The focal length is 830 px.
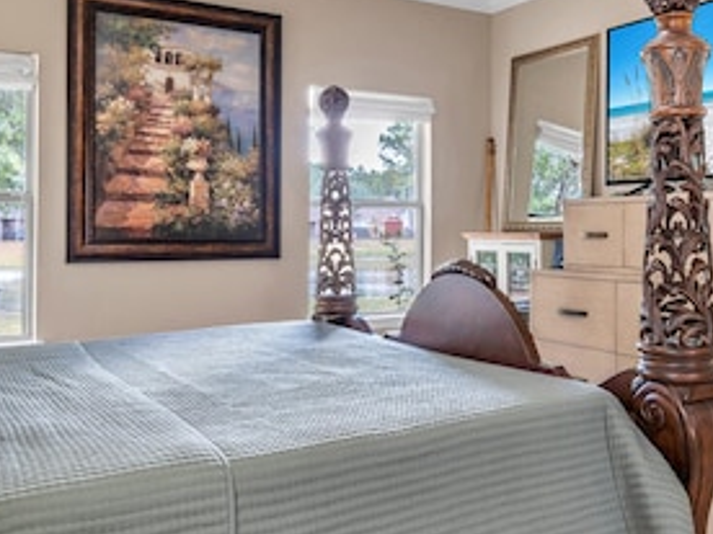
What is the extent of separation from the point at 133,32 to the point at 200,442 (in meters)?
3.42

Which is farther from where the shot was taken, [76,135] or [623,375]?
[76,135]

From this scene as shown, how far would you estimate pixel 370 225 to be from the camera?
17.3 feet

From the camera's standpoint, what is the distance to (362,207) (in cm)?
524

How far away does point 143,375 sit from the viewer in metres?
2.36

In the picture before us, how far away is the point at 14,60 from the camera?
14.0 feet

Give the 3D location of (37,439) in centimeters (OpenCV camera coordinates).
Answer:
(-56, 31, 164)

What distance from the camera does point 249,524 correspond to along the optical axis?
142 centimetres

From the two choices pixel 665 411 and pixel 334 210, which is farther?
pixel 334 210

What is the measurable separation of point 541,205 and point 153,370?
3133mm

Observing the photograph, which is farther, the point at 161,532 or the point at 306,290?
the point at 306,290

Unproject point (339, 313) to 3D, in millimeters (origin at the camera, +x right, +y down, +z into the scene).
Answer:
(-49, 193, 3537)

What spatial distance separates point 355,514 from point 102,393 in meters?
0.84

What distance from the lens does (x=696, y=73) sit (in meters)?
1.89

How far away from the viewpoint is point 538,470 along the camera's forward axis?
1.71 metres

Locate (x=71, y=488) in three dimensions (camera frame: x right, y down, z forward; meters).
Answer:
(-0.41, 0.33, 1.34)

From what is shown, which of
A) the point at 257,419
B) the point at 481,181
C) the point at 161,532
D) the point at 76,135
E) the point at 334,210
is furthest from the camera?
the point at 481,181

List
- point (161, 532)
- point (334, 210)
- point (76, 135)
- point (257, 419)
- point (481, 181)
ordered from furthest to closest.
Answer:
point (481, 181) > point (76, 135) > point (334, 210) > point (257, 419) > point (161, 532)

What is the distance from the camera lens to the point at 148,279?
4566 mm

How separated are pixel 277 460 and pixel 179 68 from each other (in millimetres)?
3507

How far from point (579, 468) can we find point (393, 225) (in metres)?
3.63

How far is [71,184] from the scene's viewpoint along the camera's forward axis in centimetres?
439

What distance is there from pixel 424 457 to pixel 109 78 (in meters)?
3.43
